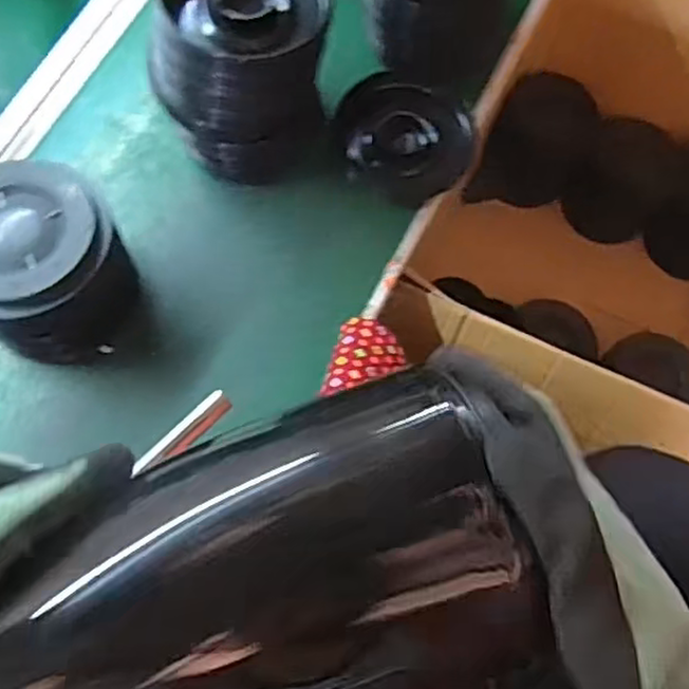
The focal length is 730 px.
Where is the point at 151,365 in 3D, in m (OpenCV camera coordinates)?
(-0.156, 0.017, 0.591)

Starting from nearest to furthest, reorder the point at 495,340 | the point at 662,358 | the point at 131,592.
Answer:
the point at 131,592 < the point at 495,340 < the point at 662,358

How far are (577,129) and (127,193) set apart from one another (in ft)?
2.080

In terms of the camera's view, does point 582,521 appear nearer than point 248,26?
Yes

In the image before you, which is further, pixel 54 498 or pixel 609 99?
pixel 609 99

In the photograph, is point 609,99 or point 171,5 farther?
point 609,99

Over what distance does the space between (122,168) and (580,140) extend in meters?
0.647

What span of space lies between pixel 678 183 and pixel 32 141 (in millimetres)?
822

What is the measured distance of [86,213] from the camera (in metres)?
0.507

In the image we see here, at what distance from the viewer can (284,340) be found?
0.579 metres

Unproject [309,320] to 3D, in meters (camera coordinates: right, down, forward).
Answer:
(-0.028, -0.019, 0.583)

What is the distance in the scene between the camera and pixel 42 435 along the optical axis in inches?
22.36

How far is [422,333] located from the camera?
25.33 inches

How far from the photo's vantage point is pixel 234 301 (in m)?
0.593

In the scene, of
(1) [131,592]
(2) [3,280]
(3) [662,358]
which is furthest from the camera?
(3) [662,358]

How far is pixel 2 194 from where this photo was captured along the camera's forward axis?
0.519 meters

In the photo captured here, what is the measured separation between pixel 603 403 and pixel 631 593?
0.395 m

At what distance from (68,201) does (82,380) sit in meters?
0.152

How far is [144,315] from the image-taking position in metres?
0.600

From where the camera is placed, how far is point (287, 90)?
628 mm

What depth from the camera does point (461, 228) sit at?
1018 mm

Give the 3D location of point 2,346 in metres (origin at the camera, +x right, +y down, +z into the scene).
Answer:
(-0.274, 0.001, 0.584)

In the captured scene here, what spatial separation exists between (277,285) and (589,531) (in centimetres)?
39.2
